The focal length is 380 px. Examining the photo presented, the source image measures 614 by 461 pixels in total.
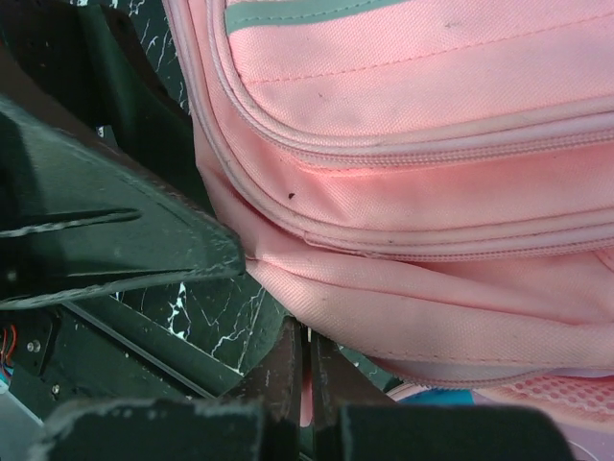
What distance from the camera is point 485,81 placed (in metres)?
0.11

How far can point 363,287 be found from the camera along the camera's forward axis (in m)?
0.12

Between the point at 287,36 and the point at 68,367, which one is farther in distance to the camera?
the point at 68,367

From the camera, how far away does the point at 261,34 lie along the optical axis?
0.12 meters

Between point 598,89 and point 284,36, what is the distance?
94 mm

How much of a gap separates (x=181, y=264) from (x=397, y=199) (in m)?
0.07

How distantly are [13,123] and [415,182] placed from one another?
0.12 m

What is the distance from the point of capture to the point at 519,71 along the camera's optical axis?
0.11 m

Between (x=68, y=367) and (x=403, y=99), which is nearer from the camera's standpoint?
(x=403, y=99)

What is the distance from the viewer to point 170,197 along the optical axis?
10.9 centimetres

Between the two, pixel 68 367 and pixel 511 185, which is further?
pixel 68 367

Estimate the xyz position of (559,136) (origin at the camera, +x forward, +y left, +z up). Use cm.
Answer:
(11.0, -7.4, 2.9)

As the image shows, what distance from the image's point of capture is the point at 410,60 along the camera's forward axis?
0.11 metres

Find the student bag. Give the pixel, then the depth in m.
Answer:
(432, 192), 0.123 m

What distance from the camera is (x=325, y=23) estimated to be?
12.0 centimetres

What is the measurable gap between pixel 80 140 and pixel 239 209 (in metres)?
0.05

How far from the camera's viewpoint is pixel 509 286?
12.8cm

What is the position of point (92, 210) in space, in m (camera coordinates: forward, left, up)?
(0.114, 0.067, 0.007)
